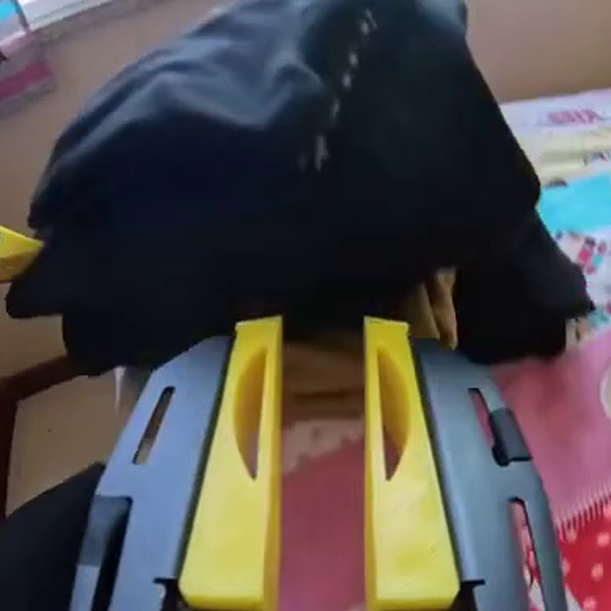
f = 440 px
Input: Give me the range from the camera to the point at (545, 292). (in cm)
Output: 21.5 centimetres.
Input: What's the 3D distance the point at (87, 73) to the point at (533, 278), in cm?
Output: 89.0 centimetres.
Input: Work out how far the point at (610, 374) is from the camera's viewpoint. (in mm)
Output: 213 millimetres.
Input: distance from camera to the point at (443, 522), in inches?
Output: 2.6 inches.
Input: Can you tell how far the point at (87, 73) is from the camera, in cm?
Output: 75.3 centimetres.
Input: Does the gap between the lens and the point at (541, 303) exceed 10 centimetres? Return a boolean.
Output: True
